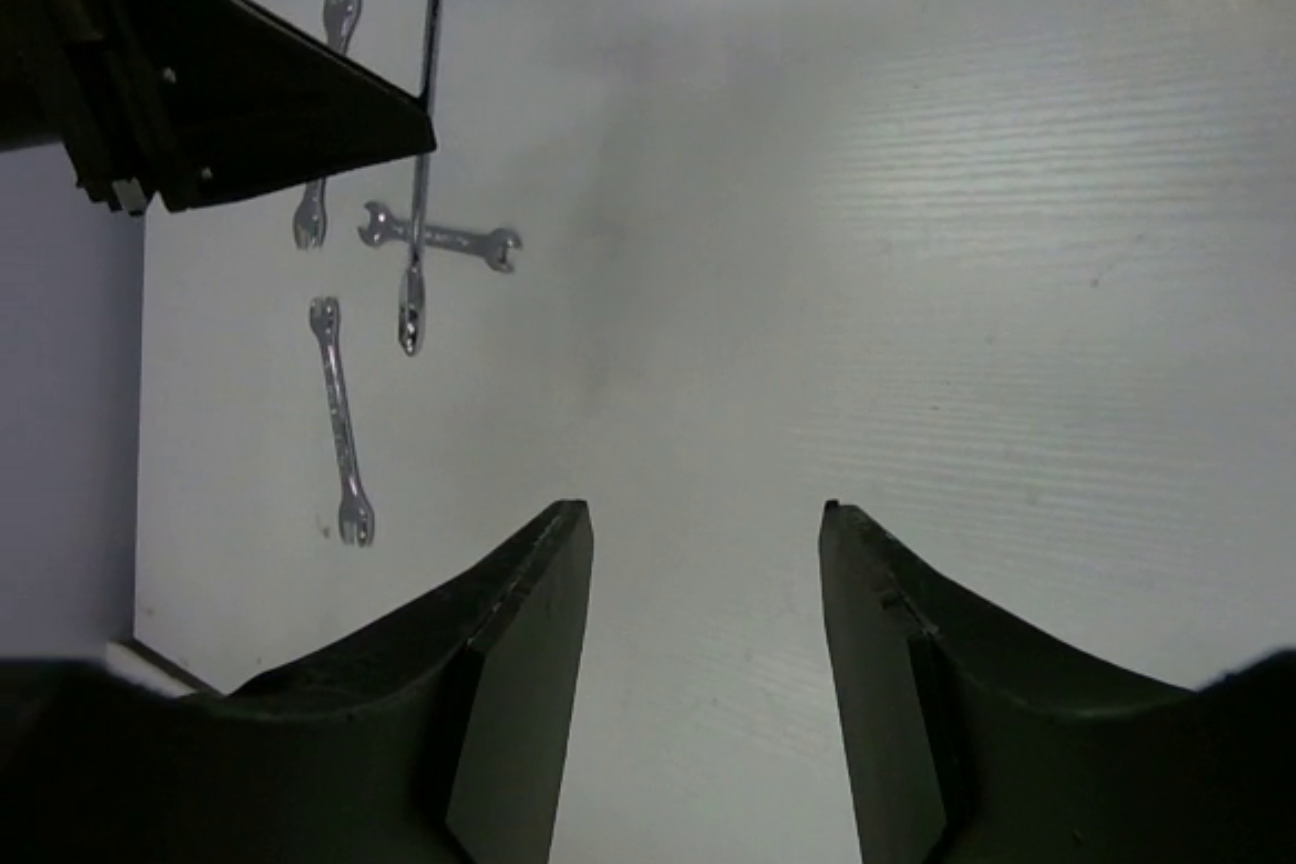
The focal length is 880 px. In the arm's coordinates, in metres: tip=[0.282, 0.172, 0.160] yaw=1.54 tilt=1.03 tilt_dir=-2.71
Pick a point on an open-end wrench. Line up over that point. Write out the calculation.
Open-end wrench: pixel (495, 247)
Where the gripper would land: (1010, 472)
Gap right in the picture ≈ -0.245 m
Gap up in the picture ≈ 0.101 m
Picture right, in the arm's axes = (cos(yaw), sin(yaw)) = (cos(1.54), sin(1.54)) = (0.031, 1.000)
Picture up, in the arm's axes = (-sin(yaw), cos(yaw)) = (-1.000, 0.031)
Move = gap right * picture right + gap up * picture up = -0.245 * (0.031, 1.000) + 0.101 * (-1.000, 0.031) = (-0.109, -0.242) m
New position = tip + move = (0.282, 0.172) + (-0.109, -0.242) = (0.173, -0.070) m
Distance to move = sqrt((-0.109)^2 + (-0.242)^2) = 0.265 m
Lined up already (within 0.02 m)? 0.265 >= 0.02, so no
